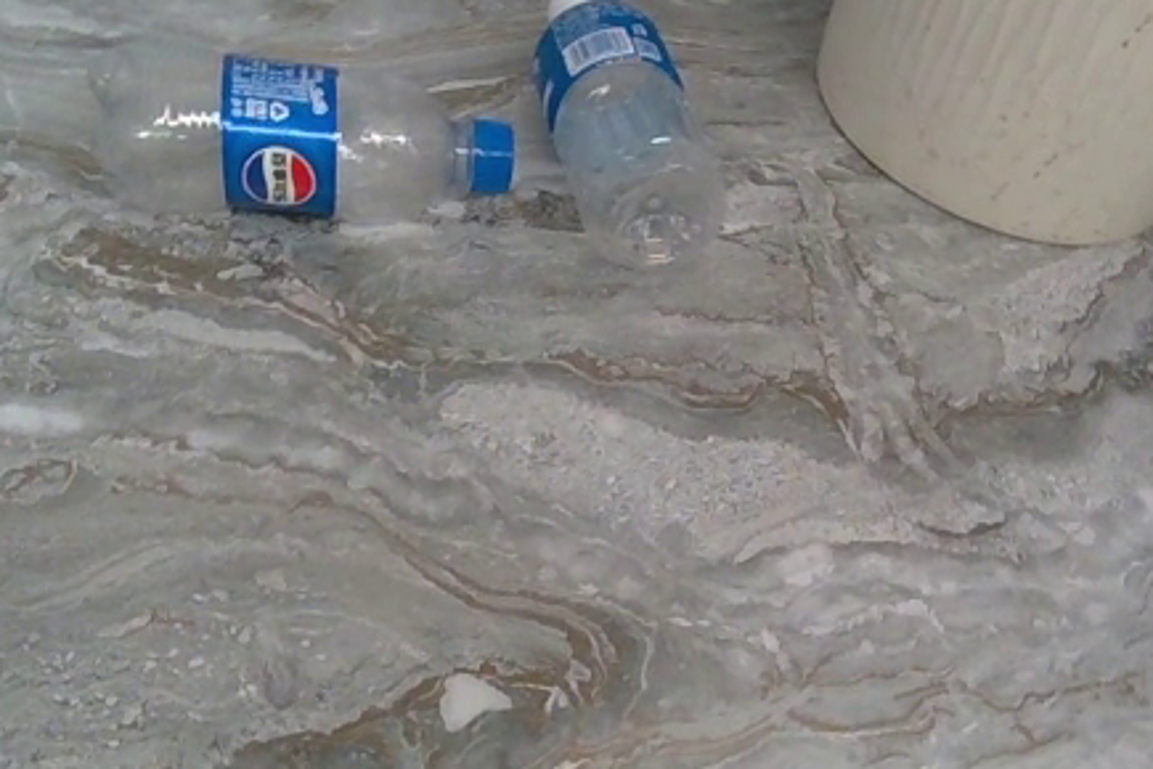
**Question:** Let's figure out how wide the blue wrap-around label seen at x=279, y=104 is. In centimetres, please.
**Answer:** 4.1 cm

